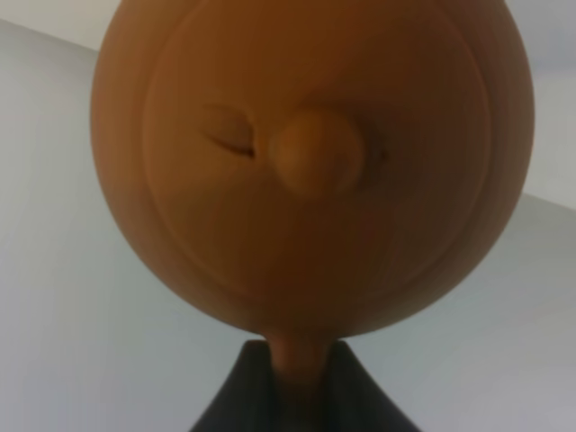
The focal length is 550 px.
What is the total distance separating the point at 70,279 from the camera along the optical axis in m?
0.271

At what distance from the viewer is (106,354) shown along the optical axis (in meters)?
0.280

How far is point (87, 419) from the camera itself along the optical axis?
281 mm

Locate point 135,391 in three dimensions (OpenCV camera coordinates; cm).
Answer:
(-7.7, 9.1, 28.3)

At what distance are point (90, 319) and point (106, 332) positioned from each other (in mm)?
11

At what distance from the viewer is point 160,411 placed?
285mm

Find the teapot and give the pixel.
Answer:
(310,162)

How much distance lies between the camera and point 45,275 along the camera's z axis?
10.60 inches

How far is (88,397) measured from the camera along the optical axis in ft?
0.920

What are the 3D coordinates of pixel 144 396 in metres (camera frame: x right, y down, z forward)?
(-0.073, 0.094, 0.284)

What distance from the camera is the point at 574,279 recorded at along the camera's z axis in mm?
305

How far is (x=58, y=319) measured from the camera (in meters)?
0.273
